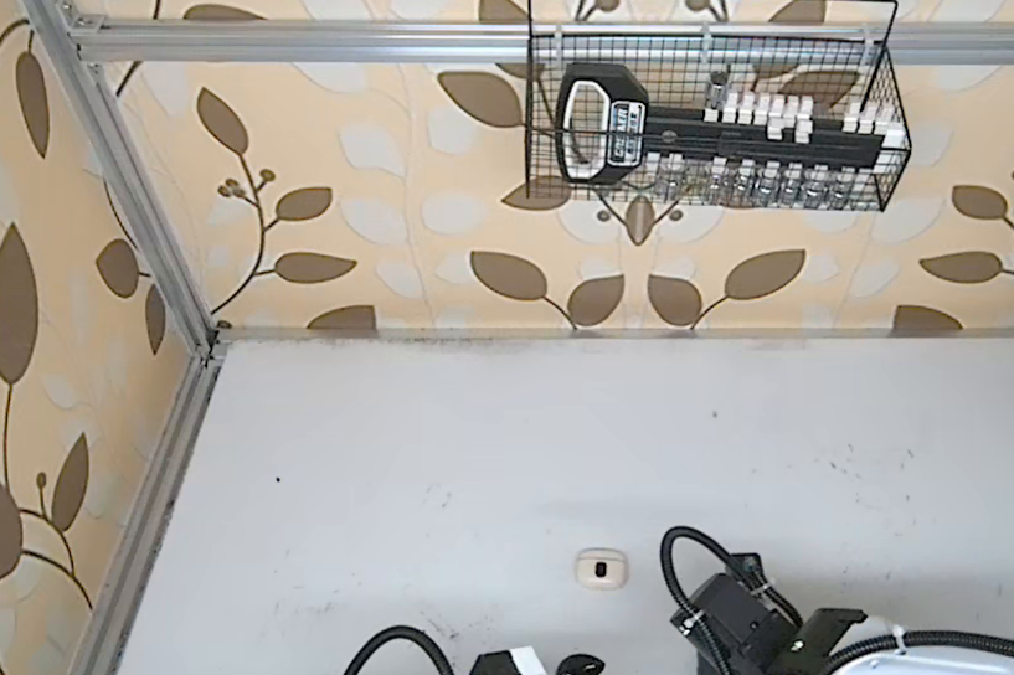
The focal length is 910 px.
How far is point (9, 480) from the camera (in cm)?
87.3
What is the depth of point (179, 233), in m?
1.151
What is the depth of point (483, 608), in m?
0.980
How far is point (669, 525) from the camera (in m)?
0.774
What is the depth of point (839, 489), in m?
1.073
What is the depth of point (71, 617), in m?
1.002
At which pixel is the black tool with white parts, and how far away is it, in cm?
(607, 133), 85.6 cm
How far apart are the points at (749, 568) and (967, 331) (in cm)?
62.2
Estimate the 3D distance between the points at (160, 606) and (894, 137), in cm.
90.0
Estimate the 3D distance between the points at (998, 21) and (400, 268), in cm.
73.2
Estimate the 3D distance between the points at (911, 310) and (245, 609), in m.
0.917
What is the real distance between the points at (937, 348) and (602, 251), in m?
0.473
